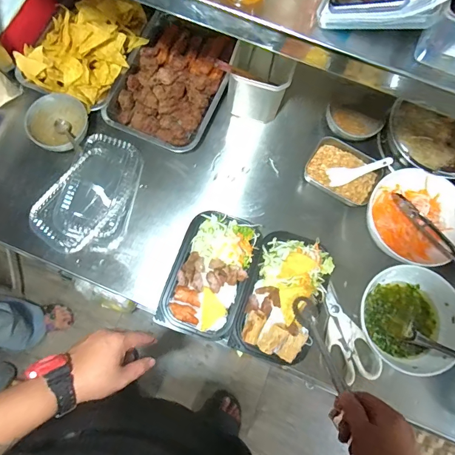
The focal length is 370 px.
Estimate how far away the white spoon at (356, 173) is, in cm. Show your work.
Opposite edges: (326, 174), (393, 161)
True size parallel to the image plane ≈ 13.0 cm
Apparent size = √((393 − 326)² + (174 − 161)²) = 68 px
Depth = focal length × true size / apparent size = 370 × 13.0 / 68 = 70.7 cm
